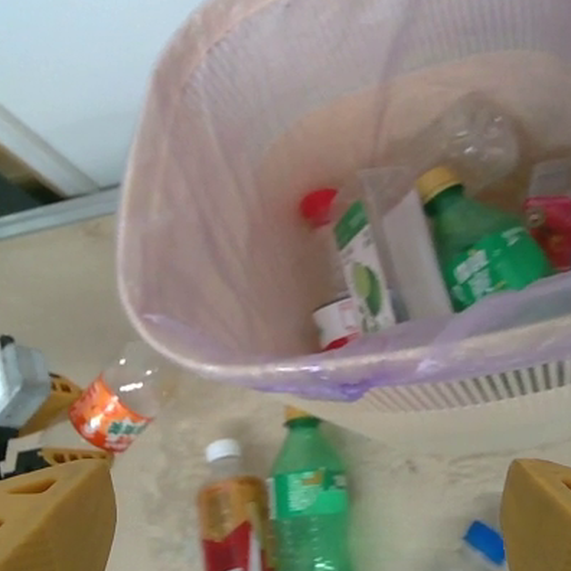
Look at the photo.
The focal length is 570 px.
**Question:** After mirroring the image horizontally, which of the two has the smaller x coordinate, the bottle located at (x=309, y=496) or the yellow cap located at (x=440, y=176)? Answer in JSON.
**Answer:** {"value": "the yellow cap"}

**Question:** Would sliding the bottle located at (x=309, y=496) rightward in the image start closing the horizontal gap to the yellow cap located at (x=440, y=176)? Answer in JSON.
**Answer:** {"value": "yes"}

